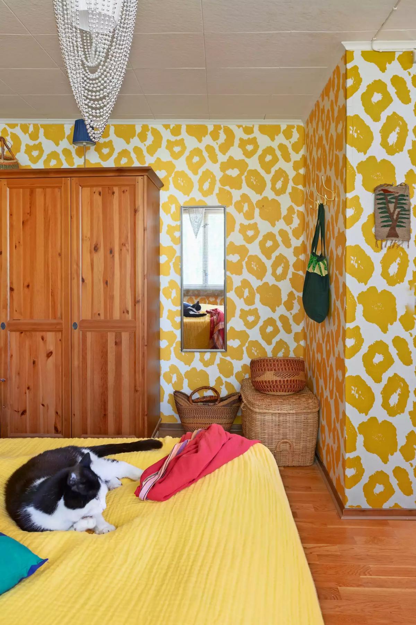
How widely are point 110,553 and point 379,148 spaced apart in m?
2.42

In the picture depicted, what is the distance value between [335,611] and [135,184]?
2833 millimetres

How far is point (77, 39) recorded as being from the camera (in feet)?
6.61

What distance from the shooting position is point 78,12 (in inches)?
68.8

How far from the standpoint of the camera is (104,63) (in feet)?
9.37

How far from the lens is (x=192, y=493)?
1665 mm

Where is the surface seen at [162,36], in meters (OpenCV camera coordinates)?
(-0.25, -1.48, 2.54)

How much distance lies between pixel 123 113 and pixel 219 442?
2.87 m

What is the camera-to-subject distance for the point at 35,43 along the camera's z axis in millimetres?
2631

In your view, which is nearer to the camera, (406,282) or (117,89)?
(117,89)

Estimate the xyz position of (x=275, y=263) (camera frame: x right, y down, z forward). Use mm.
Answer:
(575, -420, 4059)

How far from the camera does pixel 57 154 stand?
4.04 metres

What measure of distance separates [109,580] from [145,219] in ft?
8.69

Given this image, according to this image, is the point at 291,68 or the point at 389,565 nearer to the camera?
the point at 389,565

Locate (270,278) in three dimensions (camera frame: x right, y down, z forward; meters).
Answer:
(0.53, -0.29, 4.07)

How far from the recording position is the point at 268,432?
11.3 ft

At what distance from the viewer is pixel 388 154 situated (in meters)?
2.67

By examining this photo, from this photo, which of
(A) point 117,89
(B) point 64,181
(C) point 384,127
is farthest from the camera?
(B) point 64,181

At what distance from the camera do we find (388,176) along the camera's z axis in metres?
2.67

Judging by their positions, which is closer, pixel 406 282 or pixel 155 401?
pixel 406 282

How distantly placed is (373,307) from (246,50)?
5.36 ft

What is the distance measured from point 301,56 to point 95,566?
2791 mm

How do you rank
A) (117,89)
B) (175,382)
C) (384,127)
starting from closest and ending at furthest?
(117,89)
(384,127)
(175,382)
